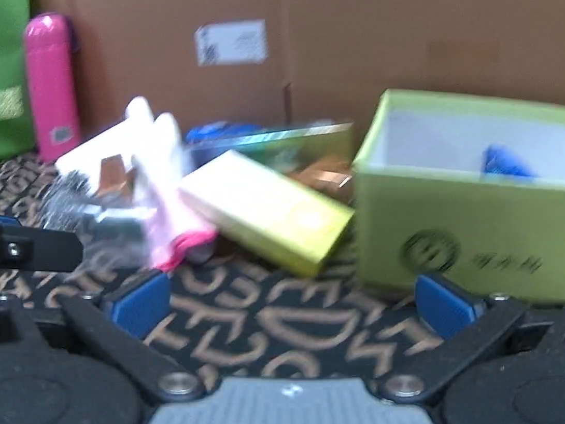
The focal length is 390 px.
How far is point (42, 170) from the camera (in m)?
0.430
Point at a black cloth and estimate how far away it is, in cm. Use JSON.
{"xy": [300, 330], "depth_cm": 21.0}
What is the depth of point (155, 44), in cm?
40.9
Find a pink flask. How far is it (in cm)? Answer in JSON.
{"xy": [52, 86], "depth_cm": 44.3}
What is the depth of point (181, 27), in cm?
38.6
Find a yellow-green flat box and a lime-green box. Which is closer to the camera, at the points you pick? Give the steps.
Yellow-green flat box: pixel (269, 216), depth ≈ 27.1 cm
Lime-green box: pixel (523, 227), depth ≈ 18.9 cm
Comparison: 18.9 < 27.1
Closer: lime-green box
